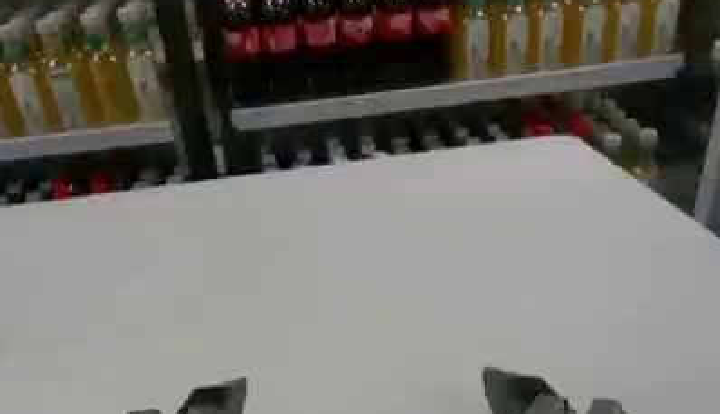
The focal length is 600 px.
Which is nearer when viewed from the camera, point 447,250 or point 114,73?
point 447,250

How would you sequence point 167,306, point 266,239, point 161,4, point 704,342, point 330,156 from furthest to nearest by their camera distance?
point 330,156 > point 161,4 > point 266,239 > point 167,306 > point 704,342

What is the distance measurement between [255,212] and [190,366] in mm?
229

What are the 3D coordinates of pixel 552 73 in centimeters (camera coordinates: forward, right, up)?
(119.2, 37.4, 25.7)

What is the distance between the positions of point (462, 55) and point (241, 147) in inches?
18.31

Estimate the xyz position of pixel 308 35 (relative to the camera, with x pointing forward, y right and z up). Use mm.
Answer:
(1145, -96, 316)

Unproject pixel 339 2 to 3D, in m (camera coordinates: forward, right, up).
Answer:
(1.147, -0.039, 0.375)

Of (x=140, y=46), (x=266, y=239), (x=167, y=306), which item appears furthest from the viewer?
(x=140, y=46)

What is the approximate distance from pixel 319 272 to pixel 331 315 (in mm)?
62

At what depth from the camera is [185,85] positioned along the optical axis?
1.041 metres

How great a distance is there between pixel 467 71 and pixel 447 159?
56.5 centimetres

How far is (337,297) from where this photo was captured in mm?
454

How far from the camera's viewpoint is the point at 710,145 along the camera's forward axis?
3.667 ft

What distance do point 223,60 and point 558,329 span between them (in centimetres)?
91.7

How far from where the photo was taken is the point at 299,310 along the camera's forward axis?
443 millimetres

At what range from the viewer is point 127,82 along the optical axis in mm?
1142

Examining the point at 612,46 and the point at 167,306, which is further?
the point at 612,46

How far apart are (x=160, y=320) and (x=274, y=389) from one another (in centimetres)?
12.7

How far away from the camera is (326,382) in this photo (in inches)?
14.54

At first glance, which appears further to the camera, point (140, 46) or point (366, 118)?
point (366, 118)

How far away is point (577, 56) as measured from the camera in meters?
1.207

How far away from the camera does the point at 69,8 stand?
3.853 ft

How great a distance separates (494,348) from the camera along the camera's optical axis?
1.268 feet
